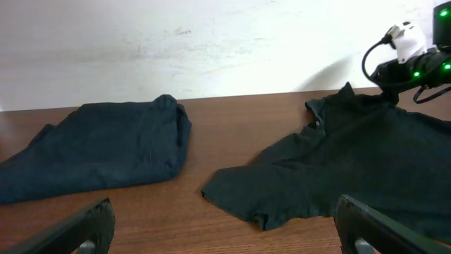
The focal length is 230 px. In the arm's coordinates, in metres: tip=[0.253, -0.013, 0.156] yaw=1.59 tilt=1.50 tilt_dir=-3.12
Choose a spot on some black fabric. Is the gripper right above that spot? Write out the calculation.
Black fabric: pixel (115, 147)
Spot straight below the gripper: below the picture
Gap right in the picture: about -0.184 m
Gap up in the picture: about 0.238 m
Picture right, in the arm's axes = (cos(yaw), sin(yaw)) = (cos(1.59), sin(1.59)) = (-0.019, 1.000)
Picture up, in the arm's axes = (-sin(yaw), cos(yaw)) = (-1.000, -0.019)
Move = gap right * picture right + gap up * picture up = -0.184 * (-0.019, 1.000) + 0.238 * (-1.000, -0.019) = (-0.235, -0.189) m
Target = tip + move = (0.253, -0.013) + (-0.235, -0.189) = (0.018, -0.202) m
Length of the move = sqrt((-0.235)^2 + (-0.189)^2) = 0.302 m
Lined up (within 0.02 m)? 0.302 >= 0.02, so no
